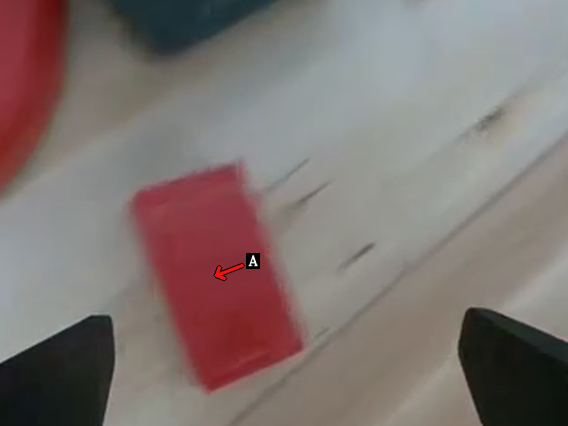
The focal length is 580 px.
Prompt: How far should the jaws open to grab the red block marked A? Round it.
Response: 4 centimetres

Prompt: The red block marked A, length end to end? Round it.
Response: 6 centimetres

